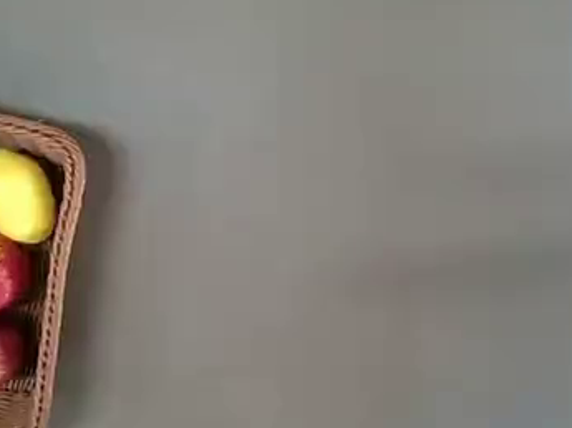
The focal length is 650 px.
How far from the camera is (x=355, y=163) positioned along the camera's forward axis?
0.591m

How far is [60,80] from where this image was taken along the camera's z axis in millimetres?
594

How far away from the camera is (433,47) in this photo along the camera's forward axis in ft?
1.885

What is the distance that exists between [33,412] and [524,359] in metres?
0.456

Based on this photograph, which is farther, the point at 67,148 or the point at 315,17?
the point at 315,17

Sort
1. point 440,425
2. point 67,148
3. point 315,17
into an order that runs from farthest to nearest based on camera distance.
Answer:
point 440,425, point 315,17, point 67,148

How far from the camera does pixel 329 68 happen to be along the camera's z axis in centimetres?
58.2

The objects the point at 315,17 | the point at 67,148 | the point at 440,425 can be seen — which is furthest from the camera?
the point at 440,425

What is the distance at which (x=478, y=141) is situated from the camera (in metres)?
0.583

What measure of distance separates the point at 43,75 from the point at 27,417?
31.7 centimetres

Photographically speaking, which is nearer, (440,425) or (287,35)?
(287,35)

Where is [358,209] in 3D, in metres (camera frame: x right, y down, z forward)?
(0.068, -0.004, 0.596)

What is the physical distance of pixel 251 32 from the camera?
0.581 m

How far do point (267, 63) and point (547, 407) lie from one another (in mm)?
423

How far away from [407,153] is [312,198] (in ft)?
0.313

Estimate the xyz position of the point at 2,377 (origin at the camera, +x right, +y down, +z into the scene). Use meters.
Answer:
(-0.250, 0.144, 0.567)

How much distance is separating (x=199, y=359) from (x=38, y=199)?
0.210 m

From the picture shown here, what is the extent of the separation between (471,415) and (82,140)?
454mm

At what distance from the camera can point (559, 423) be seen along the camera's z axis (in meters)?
0.612

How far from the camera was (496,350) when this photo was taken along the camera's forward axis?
60.6cm

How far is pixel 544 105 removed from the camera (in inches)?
22.66

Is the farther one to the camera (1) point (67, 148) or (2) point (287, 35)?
(2) point (287, 35)

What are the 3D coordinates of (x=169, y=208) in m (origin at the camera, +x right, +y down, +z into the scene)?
(-0.107, -0.005, 0.604)
